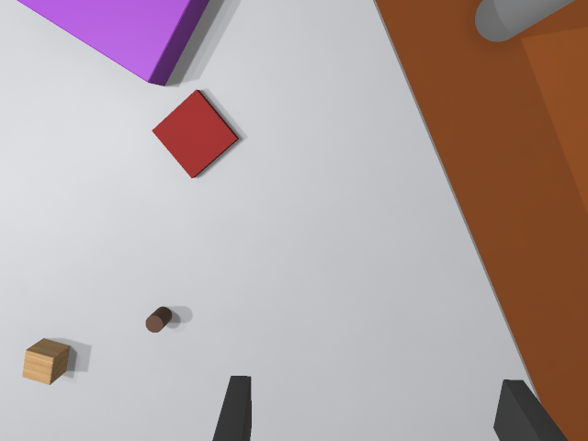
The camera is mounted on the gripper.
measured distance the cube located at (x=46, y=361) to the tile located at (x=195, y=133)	243 millimeters
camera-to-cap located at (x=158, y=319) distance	428 millimeters
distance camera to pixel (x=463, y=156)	1004 millimeters
